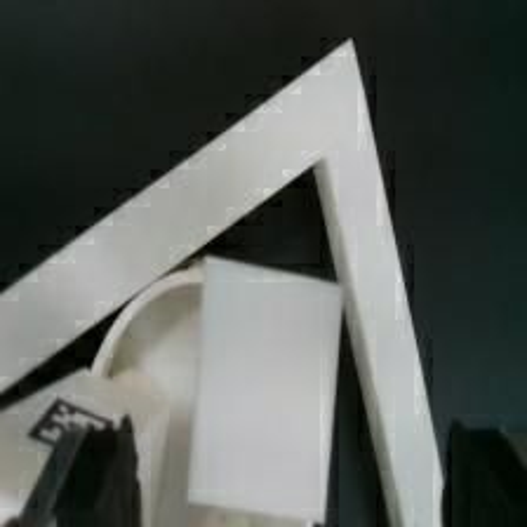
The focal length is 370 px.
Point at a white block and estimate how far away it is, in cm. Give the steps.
Pixel: (269, 356)
Edge pixels: (198, 385), (332, 395)
Size in pixels = √((332 - 198)² + (395 - 385)²) = 134 px
Actual size ≈ 3.4 cm
Depth = focal length × actual size / size in pixels = 370 × 3.4 / 134 = 9.4 cm
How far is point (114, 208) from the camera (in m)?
0.17
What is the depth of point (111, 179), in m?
0.17
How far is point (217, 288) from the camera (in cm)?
9.5
